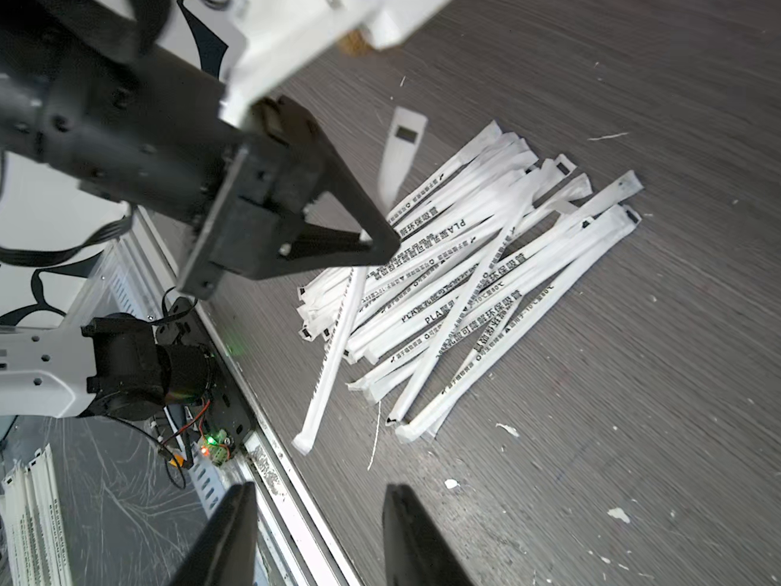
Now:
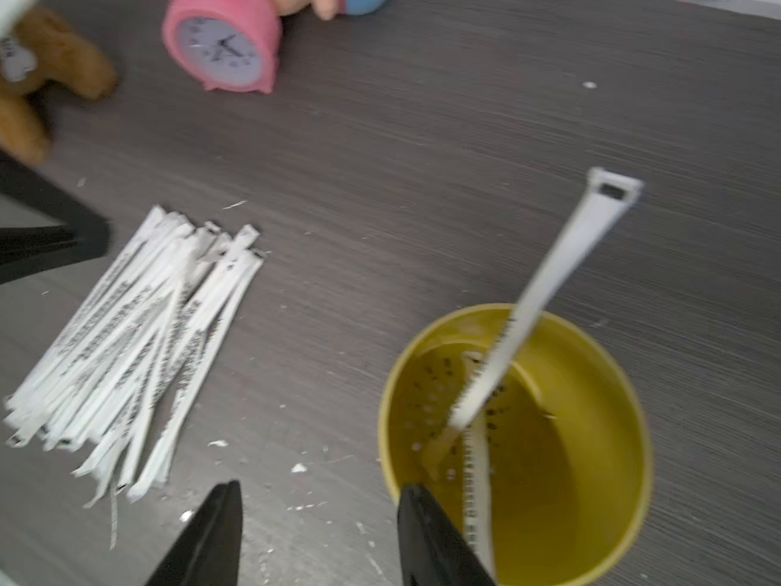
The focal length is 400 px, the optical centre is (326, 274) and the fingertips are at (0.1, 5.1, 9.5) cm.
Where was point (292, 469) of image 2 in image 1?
[608, 511]
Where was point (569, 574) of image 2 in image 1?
out of view
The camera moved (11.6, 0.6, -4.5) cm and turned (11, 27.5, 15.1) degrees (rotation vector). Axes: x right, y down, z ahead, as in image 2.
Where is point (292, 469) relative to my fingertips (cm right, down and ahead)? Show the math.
In image 1: (608, 511)
Lens distortion: small
Without the rotation = (608, 511) rotated by (-11, -27.5, -15.1) degrees = (448, 507)
Disparity in x = 448 - 292 = 156 px
Pixels from centre = 448 - 326 = 122 px
Depth = (focal length * move right - pixels from centre * move ahead) / disparity = (400 * 11.6 - 122 * (-4.5)) / 156 = (4640 - (-549)) / 156 = 5189 / 156 = 33.3 cm
Right of the camera ~ -2.8 cm
Down from the camera ~ 15.2 cm
Offset = (right, down, depth) - fingertips = (-2.8, 15.2, 33.3) - (0.1, 5.1, 9.5) = (-2.9, 10.1, 23.8) cm
Would closing now pinch that exact spot? no
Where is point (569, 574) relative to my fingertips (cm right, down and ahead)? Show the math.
In image 1: out of view, so can't triangulate
Depth ~ 17.7 cm
Right of the camera ~ 10.9 cm
Down from the camera ~ 12.4 cm
Offset = (right, down, depth) - fingertips = (10.9, 12.4, 17.7) - (0.1, 5.1, 9.5) = (10.8, 7.3, 8.2) cm
Would closing now pinch that exact spot? no
